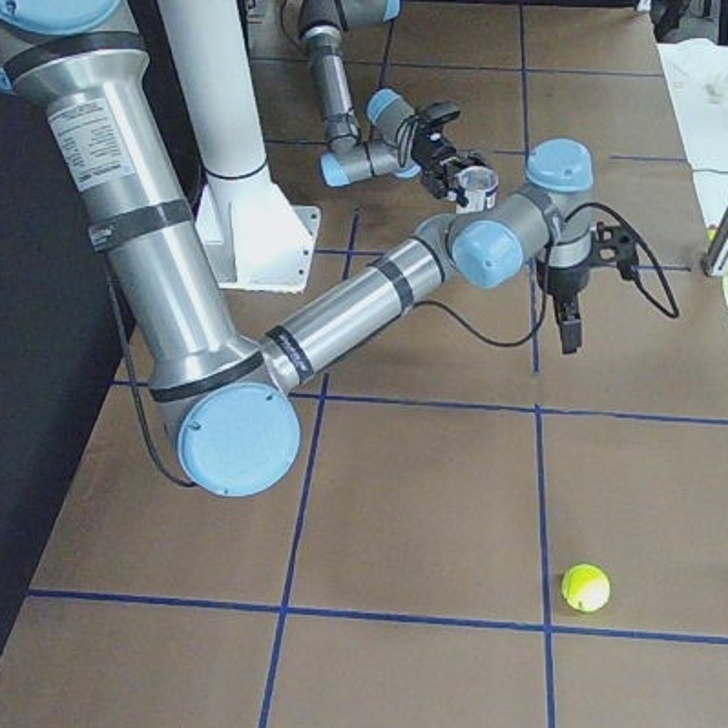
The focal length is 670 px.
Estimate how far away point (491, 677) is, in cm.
96.6
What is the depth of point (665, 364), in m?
1.299
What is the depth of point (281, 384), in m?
0.808
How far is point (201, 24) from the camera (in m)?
1.049
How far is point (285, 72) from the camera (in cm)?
191.8
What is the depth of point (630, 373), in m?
1.287
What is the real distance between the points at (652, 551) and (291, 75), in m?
1.611
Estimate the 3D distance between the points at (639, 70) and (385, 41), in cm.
74.9
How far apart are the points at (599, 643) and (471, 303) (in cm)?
71.8
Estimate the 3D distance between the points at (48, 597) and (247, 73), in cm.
91.7
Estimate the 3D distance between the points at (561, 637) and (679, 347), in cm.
64.2
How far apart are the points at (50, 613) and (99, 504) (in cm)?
18.7
